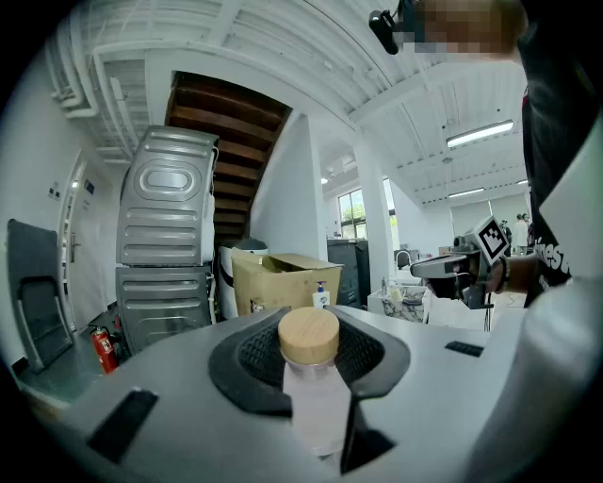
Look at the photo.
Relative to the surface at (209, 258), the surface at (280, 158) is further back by 3.0 feet.
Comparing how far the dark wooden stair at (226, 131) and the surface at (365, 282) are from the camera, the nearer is the dark wooden stair at (226, 131).
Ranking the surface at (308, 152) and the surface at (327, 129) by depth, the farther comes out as the surface at (327, 129).
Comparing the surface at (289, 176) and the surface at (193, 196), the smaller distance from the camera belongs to the surface at (193, 196).
